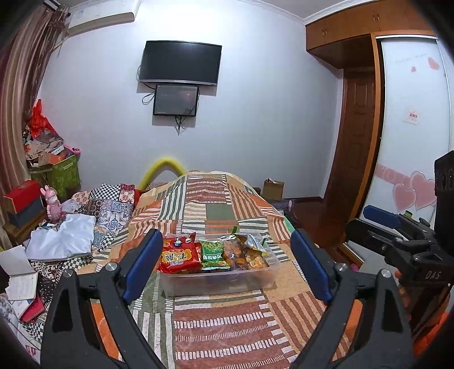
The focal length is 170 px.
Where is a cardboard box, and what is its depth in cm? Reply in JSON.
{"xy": [273, 190], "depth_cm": 169.0}
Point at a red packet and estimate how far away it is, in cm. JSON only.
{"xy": [178, 256], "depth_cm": 31.6}
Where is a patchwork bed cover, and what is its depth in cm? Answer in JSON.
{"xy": [227, 326], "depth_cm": 24.3}
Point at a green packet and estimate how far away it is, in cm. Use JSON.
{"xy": [214, 253], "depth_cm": 34.4}
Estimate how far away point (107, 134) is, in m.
1.33
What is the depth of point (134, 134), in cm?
142.6
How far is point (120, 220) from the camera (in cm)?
85.8
